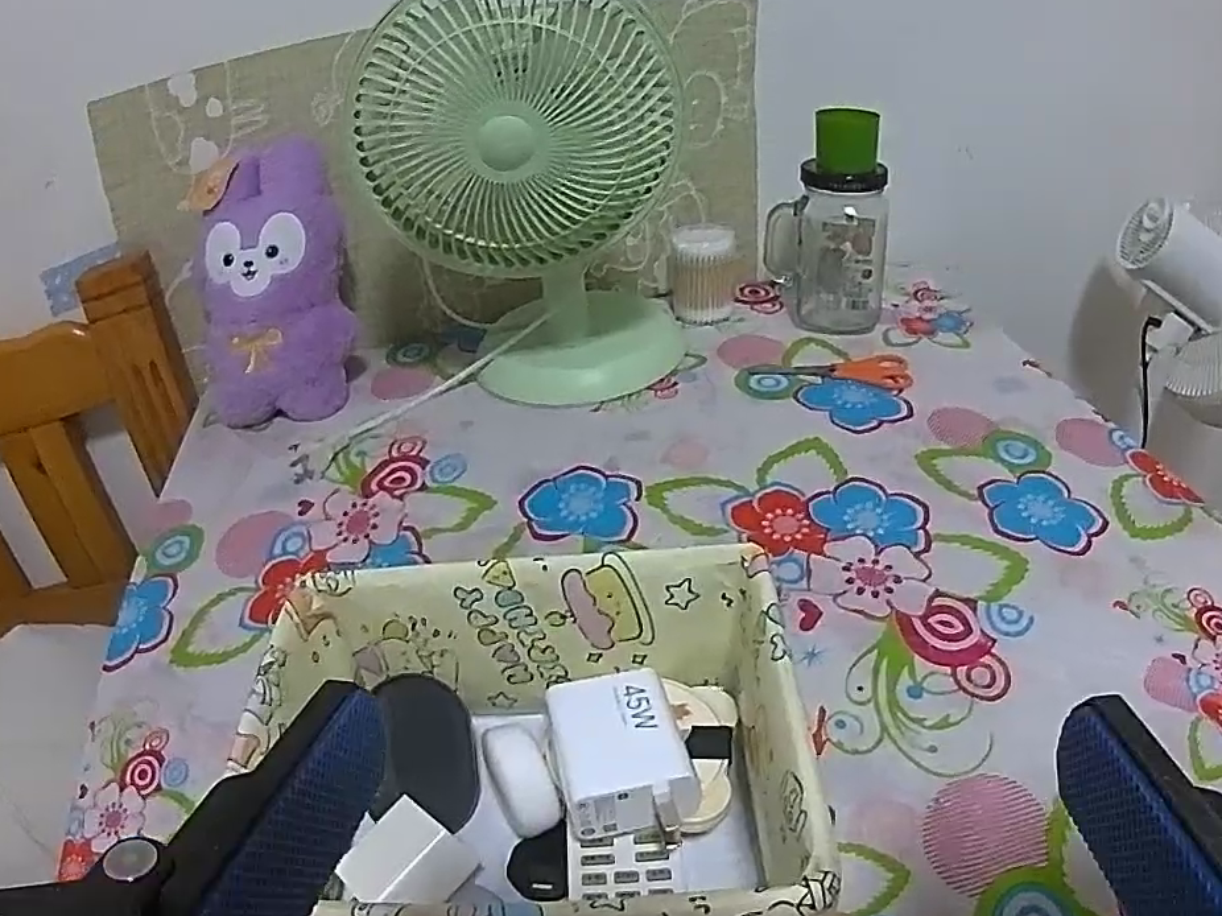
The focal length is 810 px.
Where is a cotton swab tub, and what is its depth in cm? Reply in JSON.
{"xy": [705, 273], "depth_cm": 69.1}
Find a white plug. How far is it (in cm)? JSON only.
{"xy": [412, 854], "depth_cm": 26.1}
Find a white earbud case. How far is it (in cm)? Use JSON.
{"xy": [524, 775], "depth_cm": 28.7}
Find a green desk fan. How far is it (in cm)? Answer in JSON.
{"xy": [524, 168], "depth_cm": 45.6}
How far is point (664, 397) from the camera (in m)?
0.607
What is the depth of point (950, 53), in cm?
72.0
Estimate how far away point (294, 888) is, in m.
0.080
